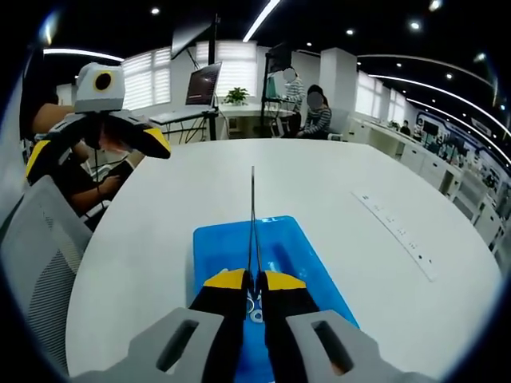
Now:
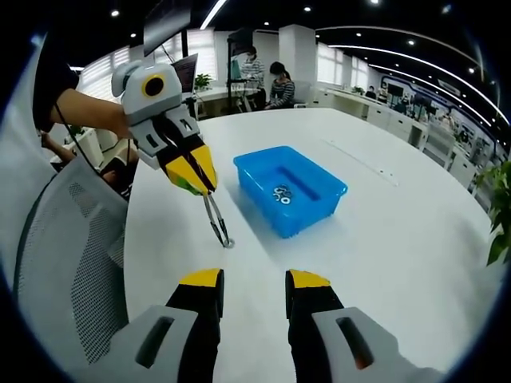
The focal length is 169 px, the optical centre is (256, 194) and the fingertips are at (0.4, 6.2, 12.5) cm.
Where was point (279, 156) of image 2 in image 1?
[278, 230]
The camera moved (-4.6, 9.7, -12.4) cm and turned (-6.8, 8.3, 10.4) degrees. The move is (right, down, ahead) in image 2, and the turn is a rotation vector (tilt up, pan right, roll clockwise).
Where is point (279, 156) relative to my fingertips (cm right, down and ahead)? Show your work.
Same point in image 1: (278, 230)
Lens distortion: small
Corrected for the turn = (278, 230) rotated by (6.8, -8.3, -10.4) degrees = (258, 207)
Shift in y = 207 - 156 = 51 px
Pixels from centre = 207 - 194 = 13 px
Depth = (focal length × move down - pixels from centre × move ahead) / shift = (169 × 9.7 - 13 × (-12.4)) / 51 = (1639.3 - (-161.2)) / 51 = 1800.5 / 51 = 35.3 cm
Right of the camera ≈ 4.8 cm
Down from the camera ≈ -8.1 cm
From the fingertips = (right, down, depth) - fingertips = (4.8, -8.1, 35.3) - (0.4, 6.2, 12.5) = (4.4, -14.3, 22.8) cm
If I closed now, would that point be between the fingertips? no
